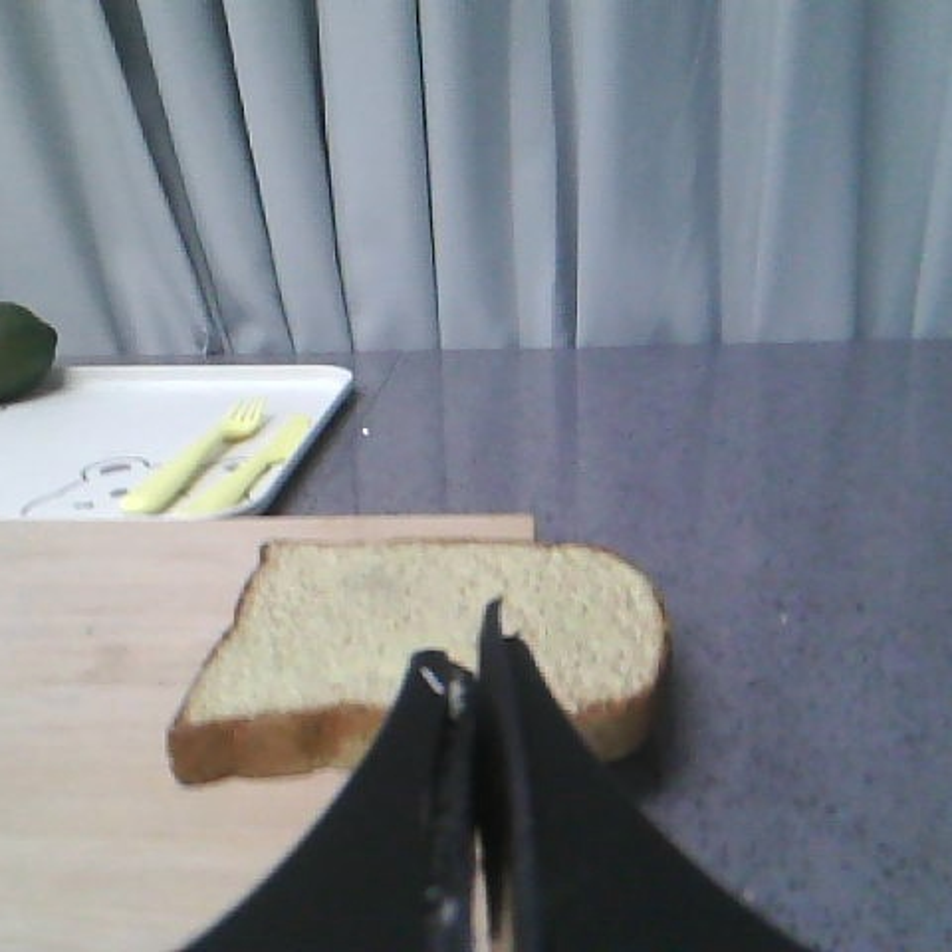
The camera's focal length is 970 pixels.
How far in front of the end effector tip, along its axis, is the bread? Roughly 140 millimeters ahead of the tips.
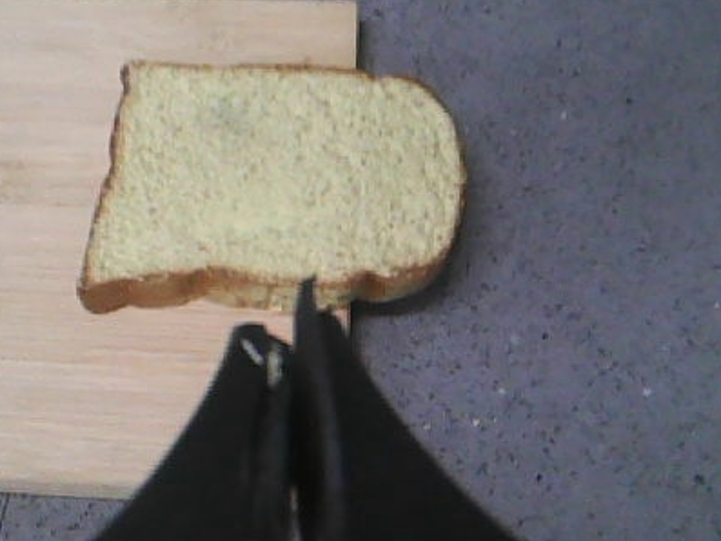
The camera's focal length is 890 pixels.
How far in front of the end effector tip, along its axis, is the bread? Roughly 226 millimeters ahead of the tips.
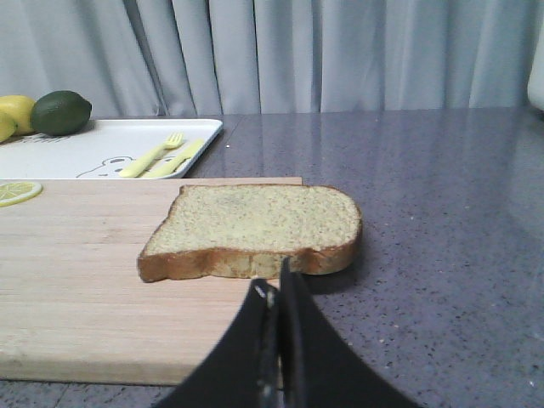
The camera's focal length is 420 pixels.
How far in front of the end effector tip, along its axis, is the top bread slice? Roughly 158 millimeters ahead of the tips.
